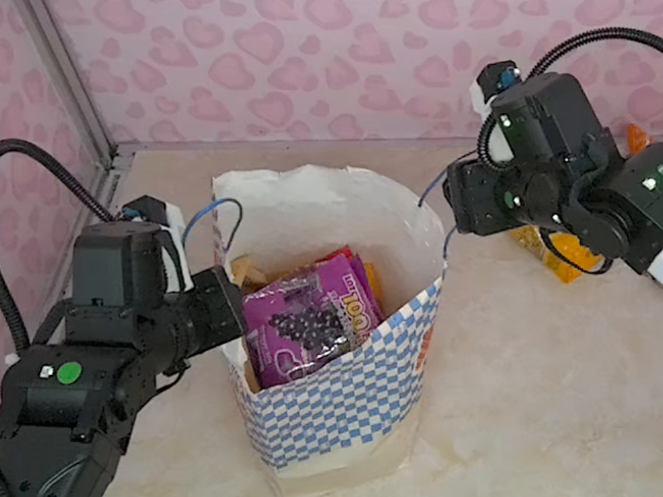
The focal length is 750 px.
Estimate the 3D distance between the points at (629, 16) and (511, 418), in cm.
59.4
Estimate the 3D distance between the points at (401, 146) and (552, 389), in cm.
47.4
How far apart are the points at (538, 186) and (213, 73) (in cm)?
71.4
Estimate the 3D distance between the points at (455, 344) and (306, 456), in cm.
28.4
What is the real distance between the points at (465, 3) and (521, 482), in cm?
64.7
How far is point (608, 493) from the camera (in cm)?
87.5
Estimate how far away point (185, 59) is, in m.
1.13
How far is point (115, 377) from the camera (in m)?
0.49
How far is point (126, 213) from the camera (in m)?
0.64
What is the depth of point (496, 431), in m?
0.92
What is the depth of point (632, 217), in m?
0.51
